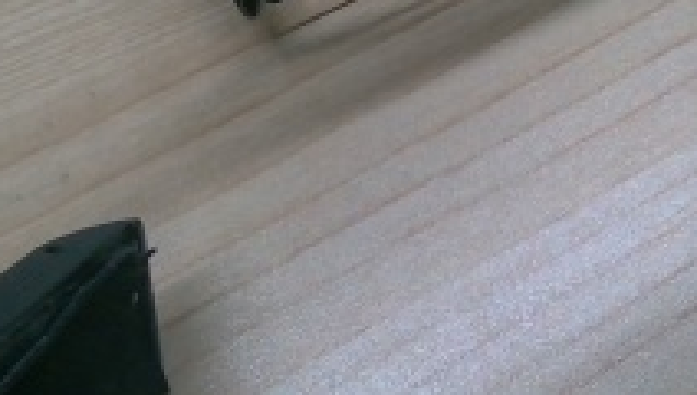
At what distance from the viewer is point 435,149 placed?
11.4 cm

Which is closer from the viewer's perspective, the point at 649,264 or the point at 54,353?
the point at 54,353

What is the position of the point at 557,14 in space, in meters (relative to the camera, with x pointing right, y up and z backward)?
(0.037, 0.032, -0.123)

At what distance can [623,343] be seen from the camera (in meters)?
0.097

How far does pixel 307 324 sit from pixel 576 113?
55 mm

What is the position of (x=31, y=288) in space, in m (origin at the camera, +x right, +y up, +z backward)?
(-0.030, -0.009, -0.071)

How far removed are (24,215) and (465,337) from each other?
7.0cm

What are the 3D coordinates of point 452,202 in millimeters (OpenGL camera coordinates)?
(16, -1, -109)

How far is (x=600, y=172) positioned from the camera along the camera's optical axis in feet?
0.357

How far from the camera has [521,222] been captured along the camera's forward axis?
10.7 cm

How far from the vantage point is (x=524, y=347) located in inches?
3.87

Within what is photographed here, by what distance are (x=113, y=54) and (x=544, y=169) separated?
76 mm

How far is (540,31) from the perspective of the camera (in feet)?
0.400

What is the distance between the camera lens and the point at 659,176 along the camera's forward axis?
0.107 meters

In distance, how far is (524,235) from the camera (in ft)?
0.346

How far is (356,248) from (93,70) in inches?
2.23

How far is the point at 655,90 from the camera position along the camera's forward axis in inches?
4.49

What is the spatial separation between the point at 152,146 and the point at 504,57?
0.060 m

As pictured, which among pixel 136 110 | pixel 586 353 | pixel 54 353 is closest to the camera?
pixel 54 353

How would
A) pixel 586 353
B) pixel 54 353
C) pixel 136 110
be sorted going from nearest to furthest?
pixel 54 353, pixel 586 353, pixel 136 110

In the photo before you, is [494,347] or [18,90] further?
[18,90]

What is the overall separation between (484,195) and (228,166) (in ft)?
0.134
